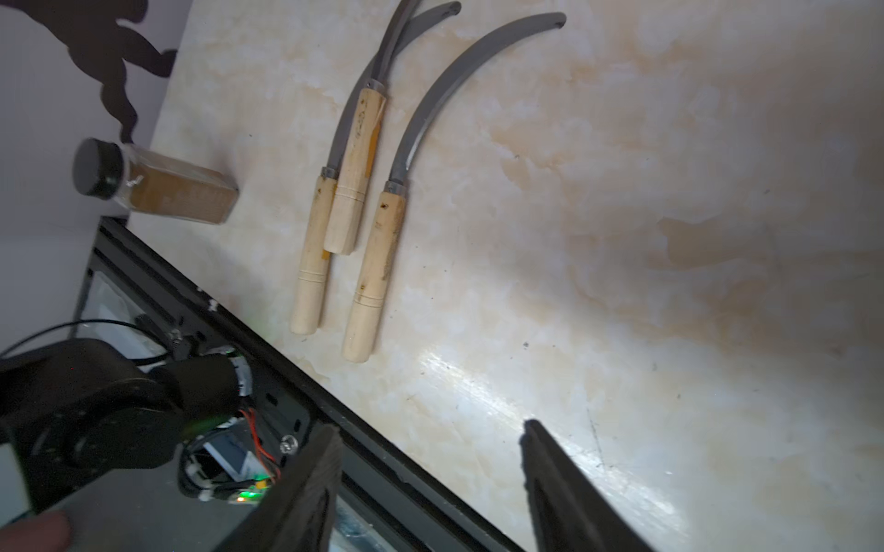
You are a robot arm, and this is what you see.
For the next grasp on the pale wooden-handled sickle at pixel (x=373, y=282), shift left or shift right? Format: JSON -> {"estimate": "left"}
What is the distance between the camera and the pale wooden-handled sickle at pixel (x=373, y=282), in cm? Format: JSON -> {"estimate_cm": 24.1}
